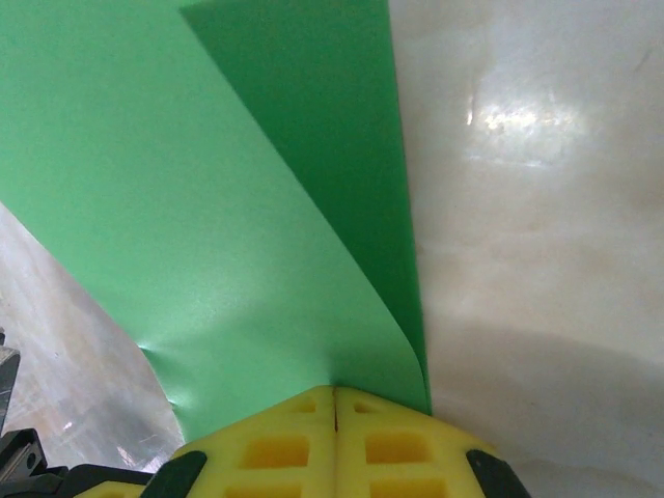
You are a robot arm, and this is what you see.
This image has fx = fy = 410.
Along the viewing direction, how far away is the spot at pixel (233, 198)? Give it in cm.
approximately 8.0 centimetres
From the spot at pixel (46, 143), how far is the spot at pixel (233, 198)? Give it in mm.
approximately 59 millimetres
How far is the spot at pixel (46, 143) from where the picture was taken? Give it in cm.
approximately 10.2 centimetres
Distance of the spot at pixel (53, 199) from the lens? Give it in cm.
approximately 11.4 centimetres
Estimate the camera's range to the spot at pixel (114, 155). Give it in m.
approximately 0.092 metres
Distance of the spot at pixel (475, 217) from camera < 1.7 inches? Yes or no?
no
